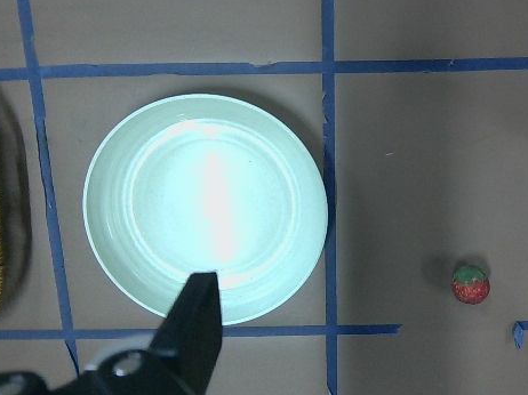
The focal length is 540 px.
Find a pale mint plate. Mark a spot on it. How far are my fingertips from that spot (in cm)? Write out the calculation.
Where the fingertips would meet: at (379, 286), depth ~ 15.9 cm
Pale mint plate: at (200, 184), depth ~ 44.8 cm
Forward = object depth - fingertip depth = 44.8 - 15.9 = 28.9 cm
Right of the fingertips ~ -12.9 cm
Down from the fingertips ~ -1.5 cm
Total distance = sqrt(forward**2 + right**2 + down**2) = sqrt(28.9**2 + (-12.9)**2 + (-1.5)**2) = 31.7 cm
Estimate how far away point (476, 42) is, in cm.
43.1
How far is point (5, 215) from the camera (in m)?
0.457
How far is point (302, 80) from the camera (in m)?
0.435
